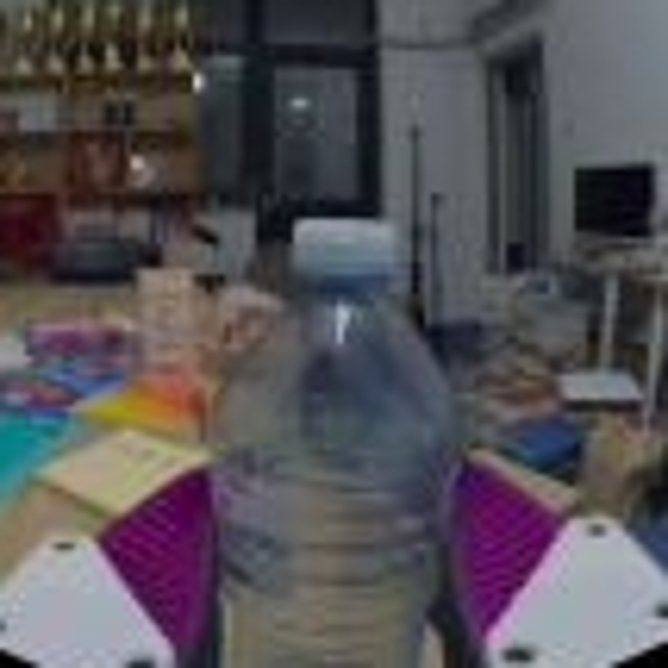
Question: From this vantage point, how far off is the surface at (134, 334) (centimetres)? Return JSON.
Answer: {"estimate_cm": 91.9}

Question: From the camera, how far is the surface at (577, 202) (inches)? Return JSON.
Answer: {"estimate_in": 106.5}

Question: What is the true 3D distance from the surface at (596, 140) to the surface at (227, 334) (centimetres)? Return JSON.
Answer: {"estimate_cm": 270.3}

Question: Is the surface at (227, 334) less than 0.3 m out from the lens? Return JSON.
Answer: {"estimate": false}

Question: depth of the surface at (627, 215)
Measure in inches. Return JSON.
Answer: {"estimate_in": 92.0}

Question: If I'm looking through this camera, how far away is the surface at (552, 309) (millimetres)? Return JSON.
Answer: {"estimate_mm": 2146}

